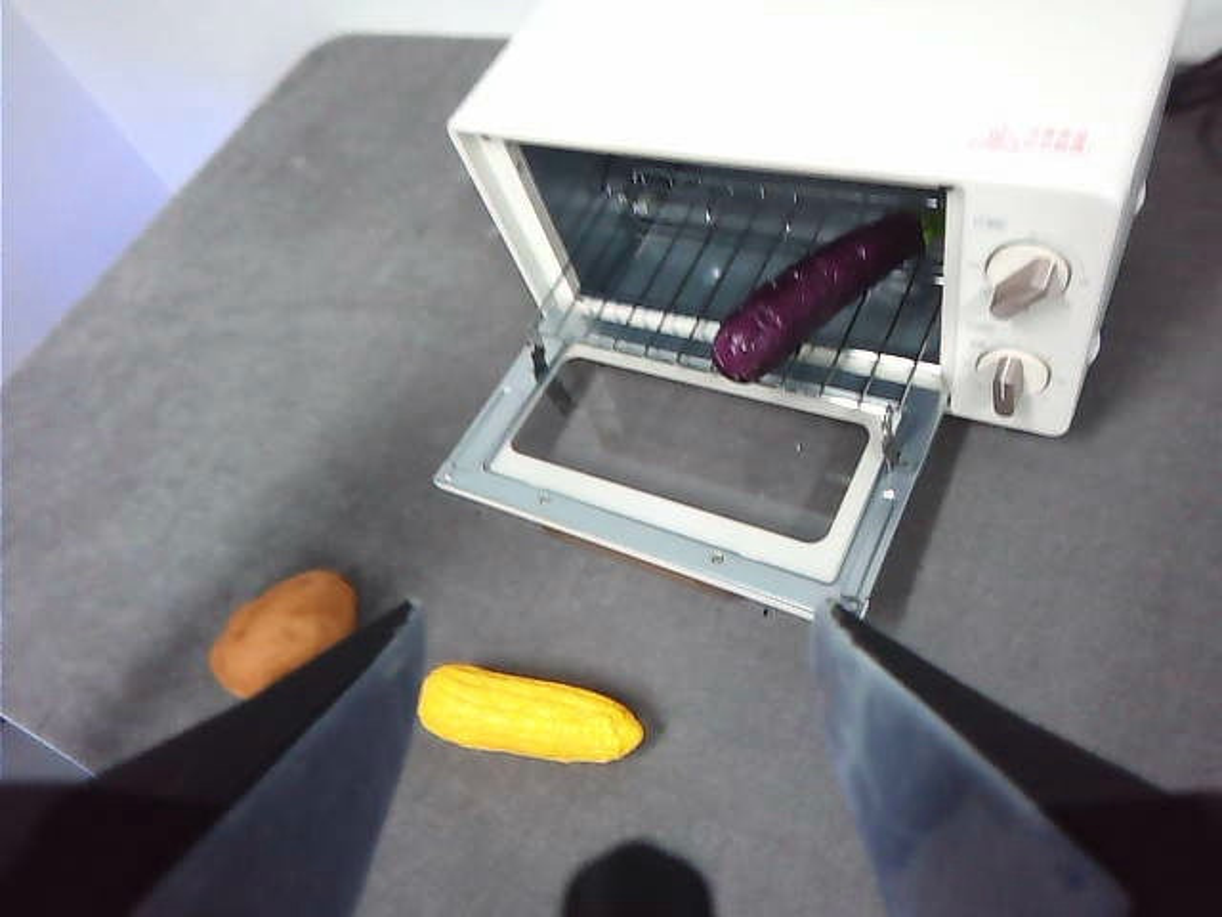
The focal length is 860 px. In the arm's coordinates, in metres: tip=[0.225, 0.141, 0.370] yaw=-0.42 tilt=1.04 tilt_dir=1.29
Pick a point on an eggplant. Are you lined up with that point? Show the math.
Eggplant: at (818, 295)
Spot straight below the gripper: below the image
Gap right in the image ≈ 0.060 m
Gap up in the image ≈ 0.298 m
Image right, in the arm's axes = (cos(yaw), sin(yaw)) = (cos(-0.42), sin(-0.42)) = (0.913, -0.408)
Image up, in the arm's axes = (-sin(yaw), cos(yaw)) = (0.408, 0.913)
Move = gap right × image right + gap up × image up = 0.060 × (0.913, -0.408) + 0.298 × (0.408, 0.913) = (0.176, 0.248) m
New position = tip + move = (0.225, 0.141) + (0.176, 0.248) = (0.401, 0.389) m
Length of the move = √(0.176² + 0.248²) = 0.304 m
Lined up (within 0.02 m)? 0.304 ≥ 0.02, so no
